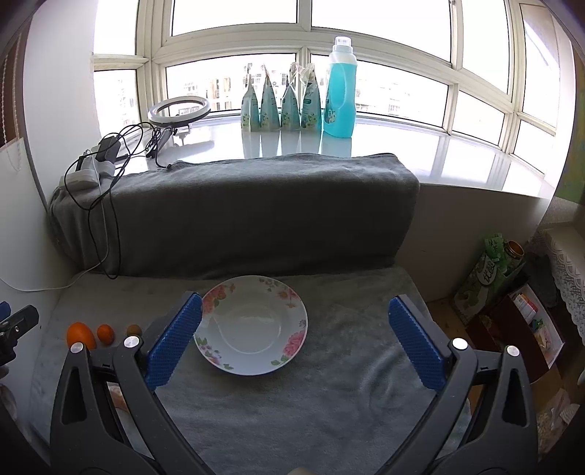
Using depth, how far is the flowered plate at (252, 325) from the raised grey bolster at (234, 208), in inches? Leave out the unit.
8

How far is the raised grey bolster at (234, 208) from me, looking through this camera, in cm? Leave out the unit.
36

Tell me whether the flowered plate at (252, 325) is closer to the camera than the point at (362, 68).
Yes.

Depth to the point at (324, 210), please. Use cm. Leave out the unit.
38

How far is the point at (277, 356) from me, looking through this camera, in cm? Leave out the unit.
28

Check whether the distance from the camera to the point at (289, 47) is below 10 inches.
No.

